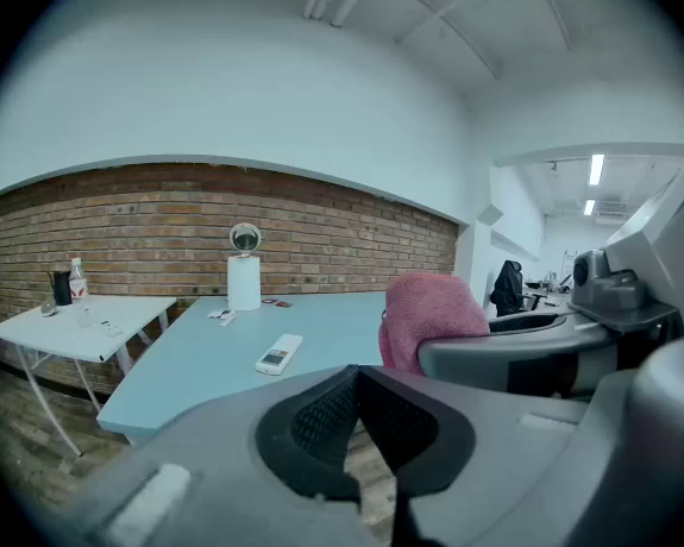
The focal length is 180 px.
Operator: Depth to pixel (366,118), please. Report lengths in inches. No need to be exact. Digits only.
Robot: 36
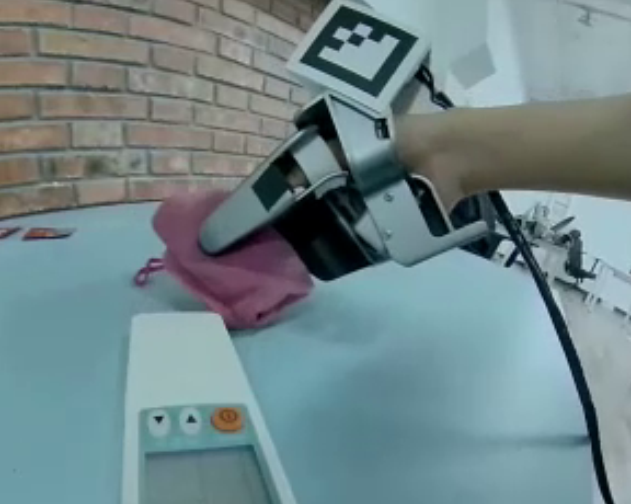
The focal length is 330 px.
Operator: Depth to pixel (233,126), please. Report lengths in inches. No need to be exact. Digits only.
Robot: 35
